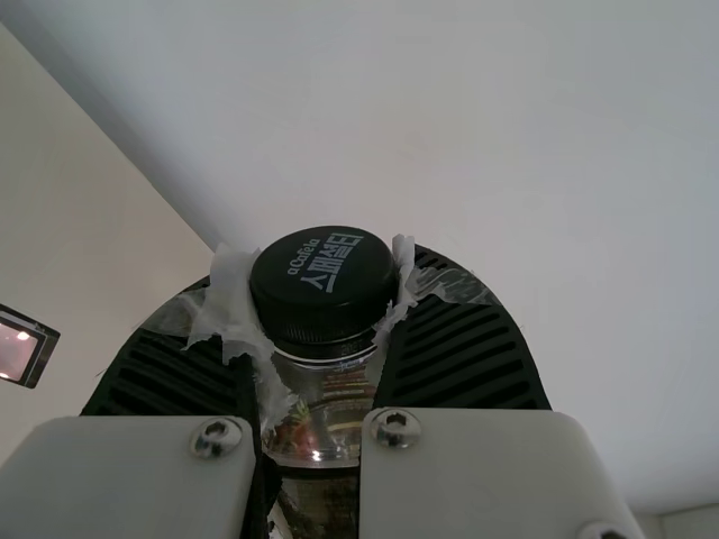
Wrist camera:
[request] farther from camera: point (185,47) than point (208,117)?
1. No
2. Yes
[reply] 1.
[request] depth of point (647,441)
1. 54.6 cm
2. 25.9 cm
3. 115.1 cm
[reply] 3.
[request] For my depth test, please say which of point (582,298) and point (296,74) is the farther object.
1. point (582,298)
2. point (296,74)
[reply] 1.
